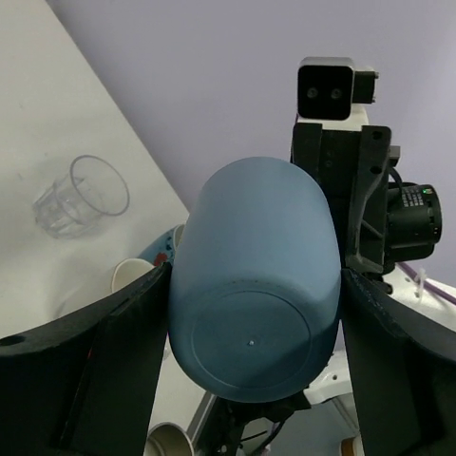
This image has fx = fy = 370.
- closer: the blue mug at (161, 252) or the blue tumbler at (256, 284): blue tumbler
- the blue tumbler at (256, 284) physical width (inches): 2.2
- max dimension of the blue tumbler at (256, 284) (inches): 3.9
